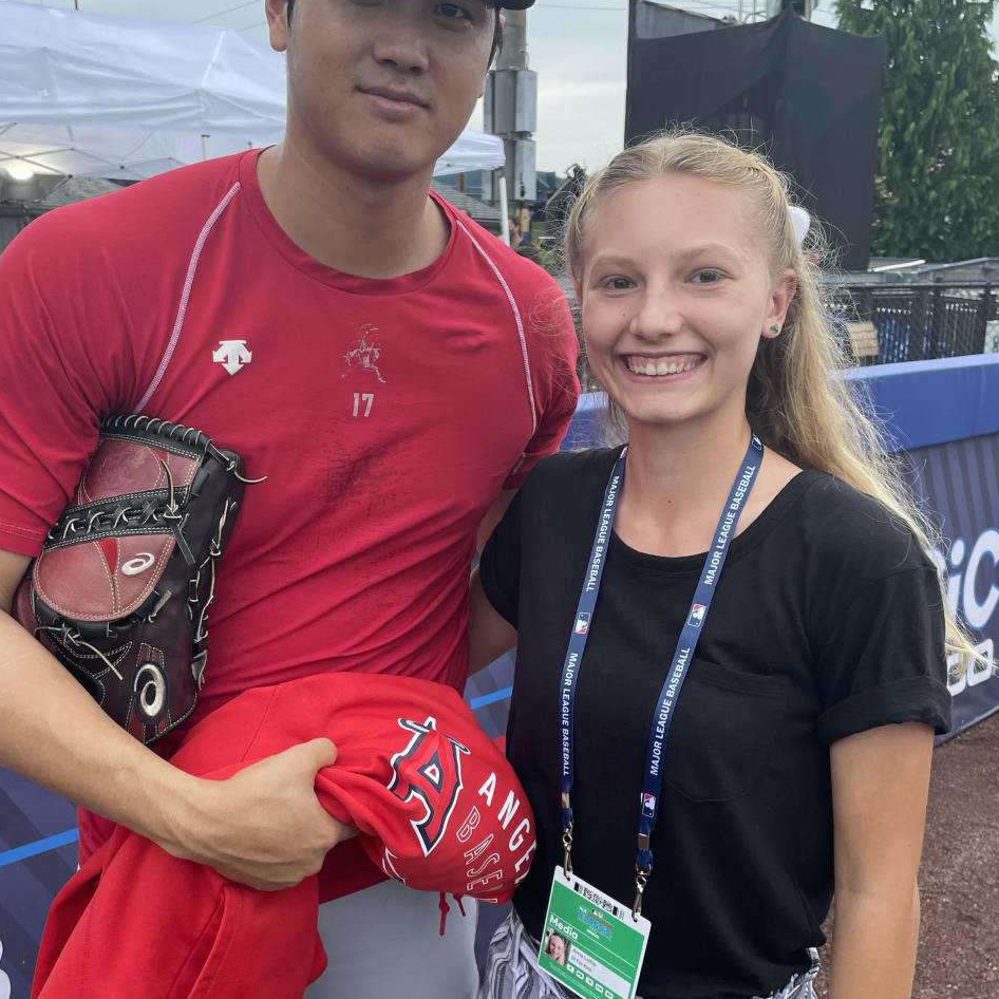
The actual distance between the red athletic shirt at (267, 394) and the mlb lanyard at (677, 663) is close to 43 cm.
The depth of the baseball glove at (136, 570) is 123 cm.
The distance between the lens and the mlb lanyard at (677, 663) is 130 cm.
